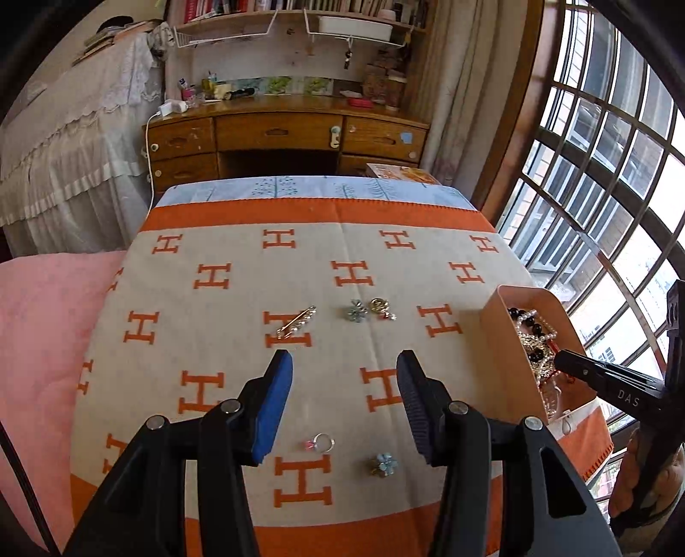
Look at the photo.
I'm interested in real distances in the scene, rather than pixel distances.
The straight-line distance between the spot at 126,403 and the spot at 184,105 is 114 cm.
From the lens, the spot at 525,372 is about 21 cm away.
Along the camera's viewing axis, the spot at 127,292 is 26 cm out.
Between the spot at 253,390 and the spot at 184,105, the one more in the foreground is the spot at 253,390.
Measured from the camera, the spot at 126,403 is 18 cm away.
